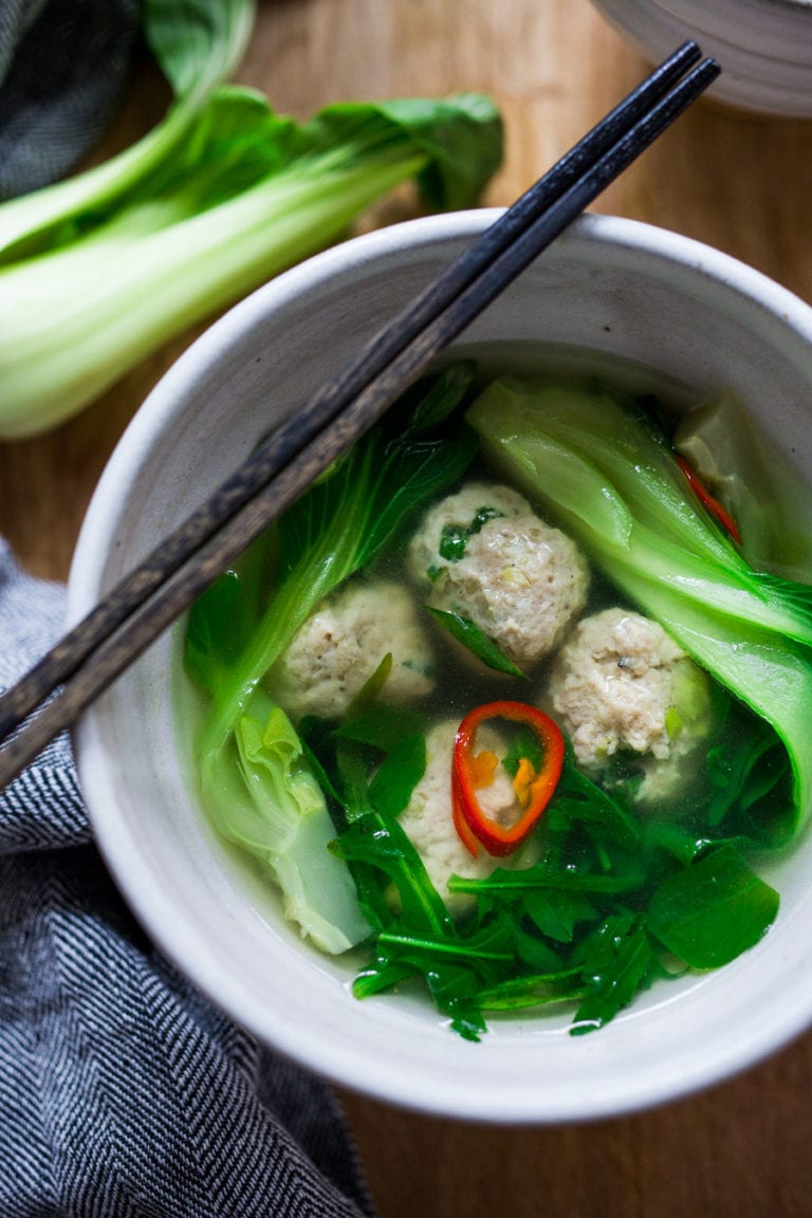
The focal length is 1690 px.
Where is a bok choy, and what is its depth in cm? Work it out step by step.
Pixel: (258, 635)
Opposite edges: (288, 914), (443, 373)
Size in pixels = √((443 - 288)² + (914 - 373)²) = 563 px
Real size ≈ 11.3 cm
Depth = focal length · real size / size in pixels = 1690 · 11.3 / 563 = 33.9 cm
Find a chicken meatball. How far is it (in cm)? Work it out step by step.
Pixel: (632, 698)
Opposite edges: (580, 620), (683, 781)
Size in pixels = √((683 - 580)² + (781 - 620)²) = 191 px
Real size ≈ 3.8 cm
Depth = focal length · real size / size in pixels = 1690 · 3.8 / 191 = 33.6 cm
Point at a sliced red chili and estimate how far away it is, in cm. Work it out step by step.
Pixel: (523, 781)
Opposite edges: (475, 854), (524, 703)
Size in pixels = √((524 - 475)² + (854 - 703)²) = 159 px
Real size ≈ 3.2 cm
Depth = focal length · real size / size in pixels = 1690 · 3.2 / 159 = 34.0 cm
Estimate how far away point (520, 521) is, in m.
0.341
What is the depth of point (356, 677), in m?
0.341
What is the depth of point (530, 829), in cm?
33.7
